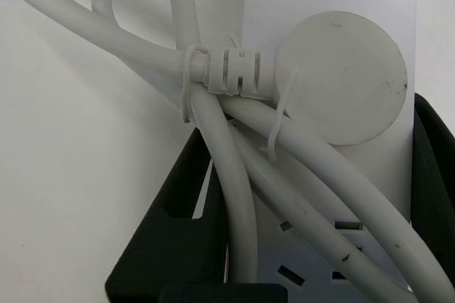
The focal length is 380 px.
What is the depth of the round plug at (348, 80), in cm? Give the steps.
Actual size ~ 3.5 cm
Endpoints: (285, 38), (398, 114)
Size in pixels = sqrt((398 - 285)**2 + (114 - 38)**2) = 136 px
Depth = focal length * actual size / size in pixels = 380 * 3.5 / 136 = 9.8 cm
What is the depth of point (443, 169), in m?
0.101
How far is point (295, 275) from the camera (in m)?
0.103
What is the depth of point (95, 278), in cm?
14.8
